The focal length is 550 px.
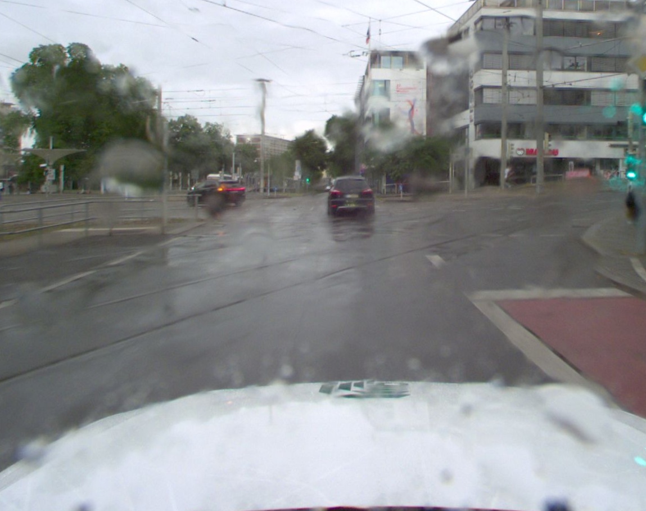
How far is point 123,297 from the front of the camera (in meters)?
7.36

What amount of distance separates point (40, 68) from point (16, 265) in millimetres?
81082

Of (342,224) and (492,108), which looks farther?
(492,108)

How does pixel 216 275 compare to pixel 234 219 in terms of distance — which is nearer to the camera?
pixel 216 275

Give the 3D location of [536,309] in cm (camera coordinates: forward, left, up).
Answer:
(629, -247, -59)

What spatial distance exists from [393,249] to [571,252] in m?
3.41

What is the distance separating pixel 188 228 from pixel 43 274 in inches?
271

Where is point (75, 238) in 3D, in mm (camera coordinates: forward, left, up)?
(14514, 6296, 494)

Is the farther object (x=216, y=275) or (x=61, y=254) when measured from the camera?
(x=61, y=254)

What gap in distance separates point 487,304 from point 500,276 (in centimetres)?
171

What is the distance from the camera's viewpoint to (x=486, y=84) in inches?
1812

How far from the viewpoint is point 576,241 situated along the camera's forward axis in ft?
40.7

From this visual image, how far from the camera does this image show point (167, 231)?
50.6 ft

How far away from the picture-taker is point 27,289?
806 centimetres

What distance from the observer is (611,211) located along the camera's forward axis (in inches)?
737

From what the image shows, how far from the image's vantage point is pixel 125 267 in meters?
9.89

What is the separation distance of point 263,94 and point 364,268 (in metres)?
47.5

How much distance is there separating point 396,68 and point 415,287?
5525cm

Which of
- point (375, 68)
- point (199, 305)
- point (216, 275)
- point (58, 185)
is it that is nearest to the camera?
point (199, 305)

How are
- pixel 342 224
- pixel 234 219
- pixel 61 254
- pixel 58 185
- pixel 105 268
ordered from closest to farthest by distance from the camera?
pixel 105 268 → pixel 61 254 → pixel 342 224 → pixel 234 219 → pixel 58 185

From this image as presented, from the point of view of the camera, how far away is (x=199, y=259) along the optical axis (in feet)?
34.3

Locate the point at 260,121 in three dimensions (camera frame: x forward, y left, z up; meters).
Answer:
(53.72, 6.18, 13.24)

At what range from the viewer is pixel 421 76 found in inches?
2297
